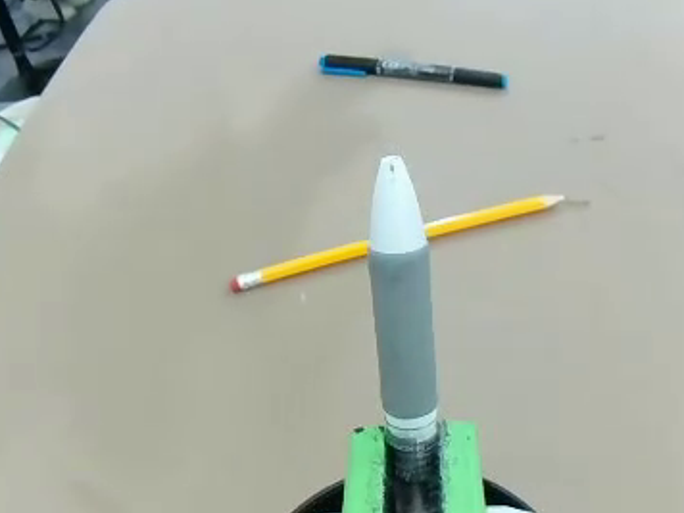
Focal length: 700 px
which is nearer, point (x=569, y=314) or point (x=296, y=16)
point (x=569, y=314)
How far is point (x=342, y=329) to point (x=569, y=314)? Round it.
approx. 4 in
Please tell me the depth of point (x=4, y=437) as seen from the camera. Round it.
approx. 13 in
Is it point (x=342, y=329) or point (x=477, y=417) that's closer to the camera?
point (x=477, y=417)
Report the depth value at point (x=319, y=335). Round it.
approx. 13 in
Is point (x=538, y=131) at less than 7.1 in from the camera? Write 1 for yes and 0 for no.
0
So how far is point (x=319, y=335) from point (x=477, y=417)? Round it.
approx. 3 in
